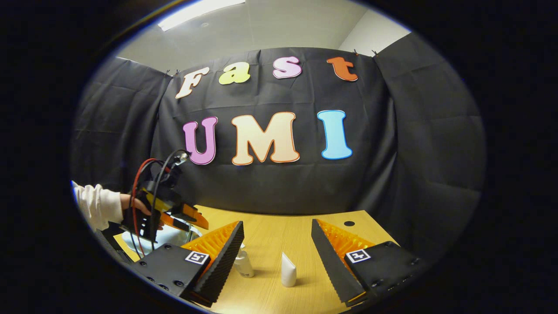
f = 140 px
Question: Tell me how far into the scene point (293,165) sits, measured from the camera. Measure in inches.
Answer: 29.7 in

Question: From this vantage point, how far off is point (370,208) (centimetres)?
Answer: 72.3 cm

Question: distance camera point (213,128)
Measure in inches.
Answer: 31.9 in

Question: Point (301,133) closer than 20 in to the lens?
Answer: nope

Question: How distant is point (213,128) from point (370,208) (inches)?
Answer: 46.3 in

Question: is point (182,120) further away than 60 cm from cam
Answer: yep

